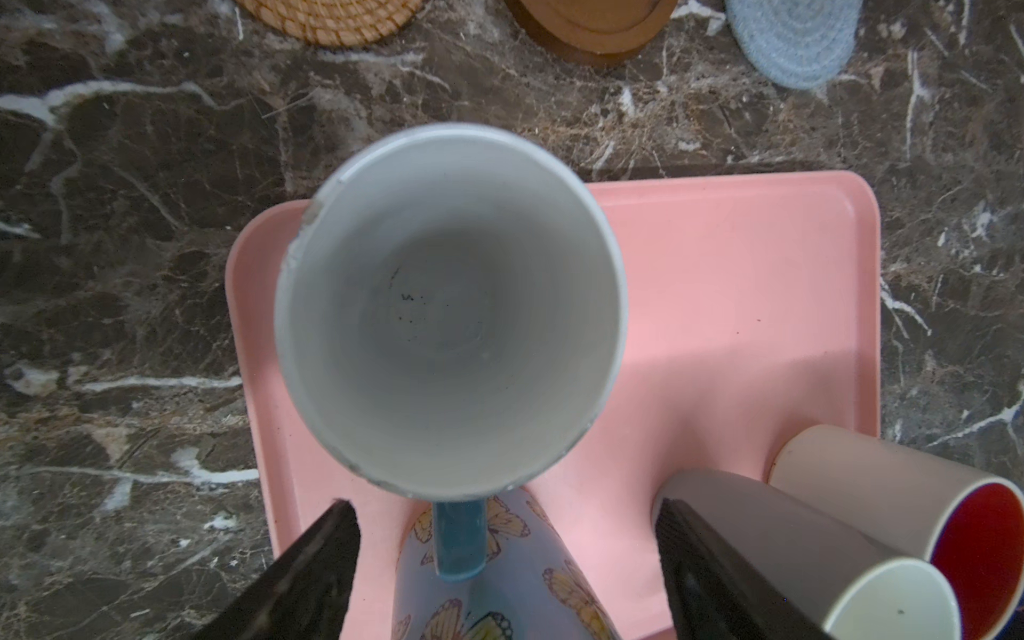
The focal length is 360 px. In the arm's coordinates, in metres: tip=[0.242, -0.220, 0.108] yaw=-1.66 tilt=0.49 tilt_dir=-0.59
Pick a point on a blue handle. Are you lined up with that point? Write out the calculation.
Blue handle: at (460, 518)
Going straight down, the gripper lands at: (495, 506)
Offset right in the picture ≈ -0.010 m
Offset up in the picture ≈ -0.002 m
Picture right, in the arm's axes = (cos(yaw), sin(yaw)) = (cos(-1.66), sin(-1.66)) = (-0.089, -0.996)
Picture up, in the arm's axes = (-sin(yaw), cos(yaw)) = (0.996, -0.089)
Move = offset right × picture right + offset up × picture up = -0.010 × (-0.089, -0.996) + (-0.002) × (0.996, -0.089) = (-0.001, 0.010) m
New position = tip + move = (0.242, -0.220) + (-0.001, 0.010) = (0.241, -0.210) m
Length of the move = √((-0.001)² + 0.010²) = 0.010 m
Lined up (within 0.02 m)? 0.010 < 0.02, so yes
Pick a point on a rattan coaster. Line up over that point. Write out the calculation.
Rattan coaster: at (332, 23)
Going straight down, the gripper lands at: (495, 506)
Offset right in the picture ≈ -0.056 m
Offset up in the picture ≈ 0.175 m
Picture right, in the arm's axes = (cos(yaw), sin(yaw)) = (cos(-1.66), sin(-1.66)) = (-0.089, -0.996)
Picture up, in the arm's axes = (-sin(yaw), cos(yaw)) = (0.996, -0.089)
Move = offset right × picture right + offset up × picture up = -0.056 × (-0.089, -0.996) + 0.175 × (0.996, -0.089) = (0.179, 0.040) m
New position = tip + move = (0.242, -0.220) + (0.179, 0.040) = (0.421, -0.180) m
Length of the move = √(0.179² + 0.040²) = 0.183 m
Lined up already (within 0.02 m)? 0.183 ≥ 0.02, so no
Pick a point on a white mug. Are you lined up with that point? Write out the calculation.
White mug: at (929, 494)
Going straight down, the gripper lands at: (495, 506)
Offset right in the picture ≈ 0.220 m
Offset up in the picture ≈ -0.032 m (measured in the arm's xy plane; from this camera angle, the point appears above the landing spot)
Picture right, in the arm's axes = (cos(yaw), sin(yaw)) = (cos(-1.66), sin(-1.66)) = (-0.089, -0.996)
Picture up, in the arm's axes = (-sin(yaw), cos(yaw)) = (0.996, -0.089)
Move = offset right × picture right + offset up × picture up = 0.220 × (-0.089, -0.996) + (-0.032) × (0.996, -0.089) = (-0.051, -0.216) m
New position = tip + move = (0.242, -0.220) + (-0.051, -0.216) = (0.191, -0.436) m
Length of the move = √((-0.051)² + (-0.216)²) = 0.222 m
Lined up (within 0.02 m)? 0.222 ≥ 0.02, so no
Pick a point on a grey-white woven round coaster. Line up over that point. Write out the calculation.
Grey-white woven round coaster: at (794, 36)
Going straight down, the gripper lands at: (495, 506)
Offset right in the picture ≈ 0.209 m
Offset up in the picture ≈ 0.210 m
Picture right, in the arm's axes = (cos(yaw), sin(yaw)) = (cos(-1.66), sin(-1.66)) = (-0.089, -0.996)
Picture up, in the arm's axes = (-sin(yaw), cos(yaw)) = (0.996, -0.089)
Move = offset right × picture right + offset up × picture up = 0.209 × (-0.089, -0.996) + 0.210 × (0.996, -0.089) = (0.191, -0.227) m
New position = tip + move = (0.242, -0.220) + (0.191, -0.227) = (0.433, -0.447) m
Length of the move = √(0.191² + (-0.227)²) = 0.297 m
Lined up already (within 0.02 m)? 0.297 ≥ 0.02, so no
